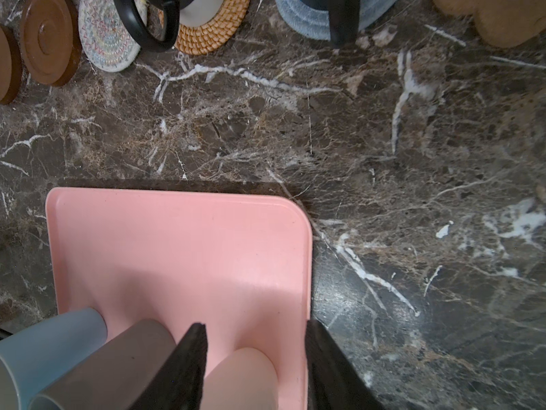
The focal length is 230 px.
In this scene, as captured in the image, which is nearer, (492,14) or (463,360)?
(492,14)

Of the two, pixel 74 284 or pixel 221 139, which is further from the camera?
pixel 74 284

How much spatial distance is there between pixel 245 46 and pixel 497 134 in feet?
0.682

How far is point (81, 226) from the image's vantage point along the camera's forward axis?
1.010ft

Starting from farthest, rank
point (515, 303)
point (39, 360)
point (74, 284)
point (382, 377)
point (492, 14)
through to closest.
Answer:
point (74, 284), point (39, 360), point (382, 377), point (515, 303), point (492, 14)

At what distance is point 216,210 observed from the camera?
240mm

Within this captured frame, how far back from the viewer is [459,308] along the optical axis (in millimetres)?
191

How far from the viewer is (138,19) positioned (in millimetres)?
147

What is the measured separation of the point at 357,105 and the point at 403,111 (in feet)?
0.112

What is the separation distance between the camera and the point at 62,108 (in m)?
0.296

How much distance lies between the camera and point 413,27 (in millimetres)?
177

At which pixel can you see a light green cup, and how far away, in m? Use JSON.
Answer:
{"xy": [36, 354], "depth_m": 0.237}

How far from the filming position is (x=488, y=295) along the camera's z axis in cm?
18.5

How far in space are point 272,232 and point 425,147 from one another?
0.457ft

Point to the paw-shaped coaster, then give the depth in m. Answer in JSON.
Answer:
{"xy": [503, 25], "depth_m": 0.161}

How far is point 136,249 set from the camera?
28.2cm

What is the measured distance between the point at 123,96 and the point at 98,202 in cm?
13.4

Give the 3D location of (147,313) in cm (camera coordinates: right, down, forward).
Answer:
(-16.5, 13.3, 29.0)

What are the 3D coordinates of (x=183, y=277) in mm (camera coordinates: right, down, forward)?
(-106, 81, 265)
